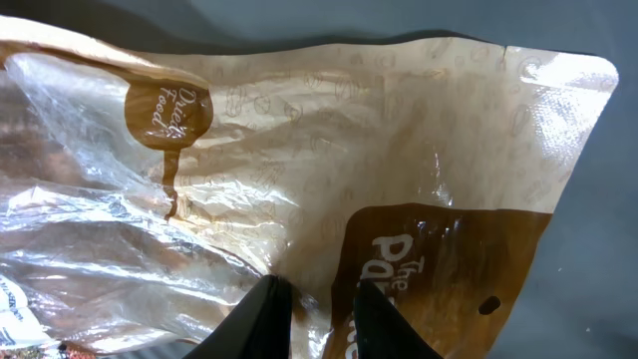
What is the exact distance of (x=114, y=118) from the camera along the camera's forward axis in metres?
0.093

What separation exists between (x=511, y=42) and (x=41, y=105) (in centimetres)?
13.6

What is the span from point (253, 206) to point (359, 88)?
0.045 meters

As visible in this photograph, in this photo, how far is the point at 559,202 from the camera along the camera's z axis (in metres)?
0.096

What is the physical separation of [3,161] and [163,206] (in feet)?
0.176

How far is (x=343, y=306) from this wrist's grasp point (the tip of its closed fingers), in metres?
0.011

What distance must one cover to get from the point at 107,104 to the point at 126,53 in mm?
16

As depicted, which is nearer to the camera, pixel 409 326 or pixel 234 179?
pixel 409 326

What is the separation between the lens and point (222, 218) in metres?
0.100

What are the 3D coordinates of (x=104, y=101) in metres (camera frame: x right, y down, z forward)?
(-0.062, -0.023, 0.092)

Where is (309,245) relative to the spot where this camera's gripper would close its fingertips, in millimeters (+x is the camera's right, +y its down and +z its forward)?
(-2, -15, 0)

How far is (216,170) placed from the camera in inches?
3.71

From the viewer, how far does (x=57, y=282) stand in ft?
0.396

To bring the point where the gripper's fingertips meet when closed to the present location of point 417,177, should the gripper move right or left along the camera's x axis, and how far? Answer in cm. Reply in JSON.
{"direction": "right", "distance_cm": 2.9}

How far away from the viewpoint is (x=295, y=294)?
0.099 m

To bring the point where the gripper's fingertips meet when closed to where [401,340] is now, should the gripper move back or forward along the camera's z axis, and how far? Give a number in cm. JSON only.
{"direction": "back", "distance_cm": 3.5}

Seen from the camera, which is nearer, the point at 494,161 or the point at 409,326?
the point at 409,326

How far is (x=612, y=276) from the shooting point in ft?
0.315

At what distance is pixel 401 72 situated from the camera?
0.089 meters

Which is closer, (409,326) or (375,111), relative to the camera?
(409,326)

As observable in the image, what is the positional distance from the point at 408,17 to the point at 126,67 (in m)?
0.081

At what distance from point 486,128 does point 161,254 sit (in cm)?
11.0

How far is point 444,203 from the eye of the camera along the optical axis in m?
0.095

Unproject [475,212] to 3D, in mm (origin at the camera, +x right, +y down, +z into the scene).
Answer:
(46, 10, 96)

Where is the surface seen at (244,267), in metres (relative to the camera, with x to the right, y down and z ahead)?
(-0.024, 0.028, 0.103)
